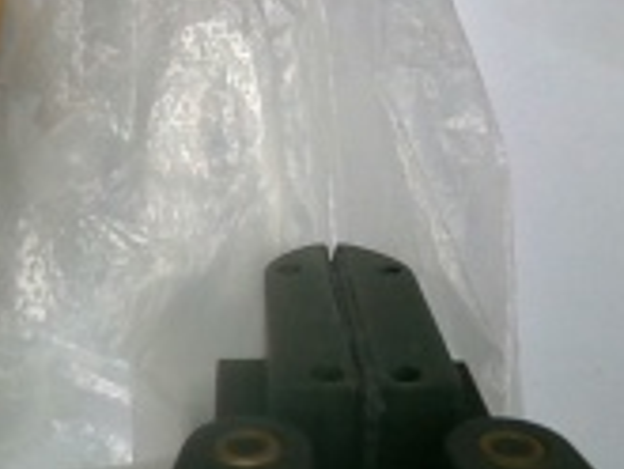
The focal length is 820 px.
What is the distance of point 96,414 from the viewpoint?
8.7cm

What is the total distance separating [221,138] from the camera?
114 mm

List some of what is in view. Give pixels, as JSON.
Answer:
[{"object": "crinkled clear plastic bag", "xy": [209, 77]}]

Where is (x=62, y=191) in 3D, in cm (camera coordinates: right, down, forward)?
(-3.2, -0.6, 10.3)

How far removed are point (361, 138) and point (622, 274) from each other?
0.046m

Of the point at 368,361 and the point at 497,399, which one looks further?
the point at 497,399

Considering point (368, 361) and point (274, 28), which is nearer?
point (368, 361)

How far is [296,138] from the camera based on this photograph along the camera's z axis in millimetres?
115

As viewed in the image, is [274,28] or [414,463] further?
[274,28]

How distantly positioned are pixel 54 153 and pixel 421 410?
0.059 meters

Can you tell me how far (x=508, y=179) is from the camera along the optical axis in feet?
0.427

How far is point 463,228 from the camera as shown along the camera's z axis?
0.113m

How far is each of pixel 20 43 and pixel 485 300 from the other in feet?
0.248

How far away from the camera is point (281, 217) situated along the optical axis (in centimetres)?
10.7

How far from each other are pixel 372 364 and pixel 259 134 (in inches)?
1.71

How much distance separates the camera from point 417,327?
0.090 metres

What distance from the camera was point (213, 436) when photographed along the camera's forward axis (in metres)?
0.075

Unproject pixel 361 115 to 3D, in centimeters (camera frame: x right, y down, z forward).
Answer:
(0.7, -1.7, 11.9)
